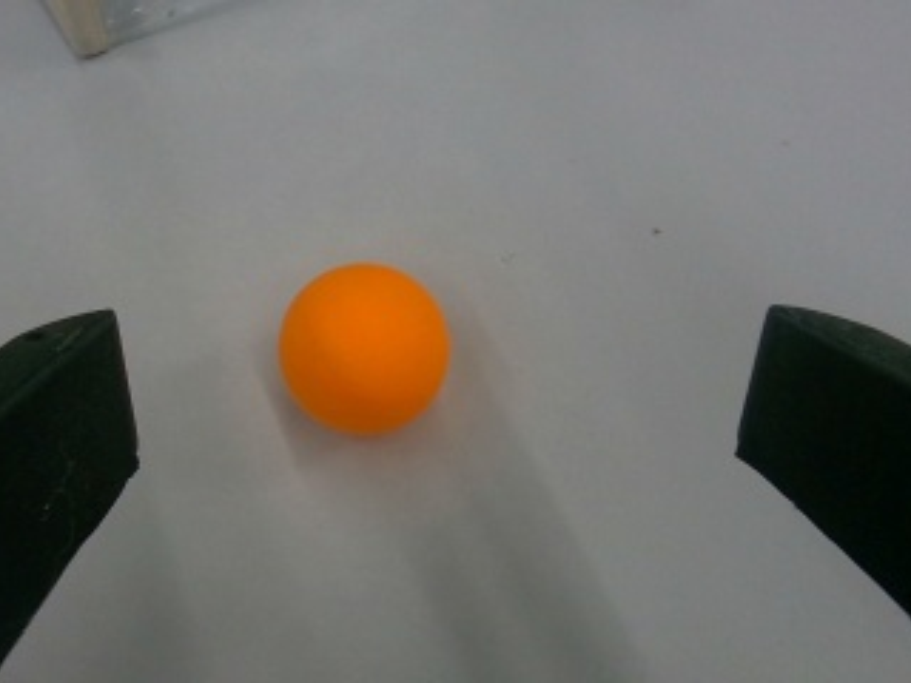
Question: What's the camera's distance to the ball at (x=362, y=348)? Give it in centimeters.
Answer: 13.5 centimeters.

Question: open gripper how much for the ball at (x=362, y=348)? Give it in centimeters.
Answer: 3.9 centimeters.

